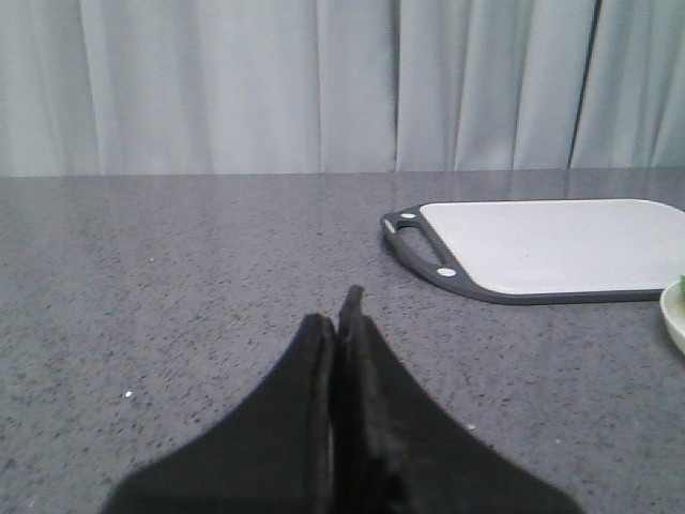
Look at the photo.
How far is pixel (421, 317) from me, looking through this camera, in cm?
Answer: 38.8 cm
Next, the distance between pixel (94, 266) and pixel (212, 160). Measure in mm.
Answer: 334 mm
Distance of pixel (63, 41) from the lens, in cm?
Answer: 68.9 cm
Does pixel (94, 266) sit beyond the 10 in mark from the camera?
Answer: Yes
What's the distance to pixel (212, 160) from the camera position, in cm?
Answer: 77.2 cm
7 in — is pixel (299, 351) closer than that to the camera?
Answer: Yes
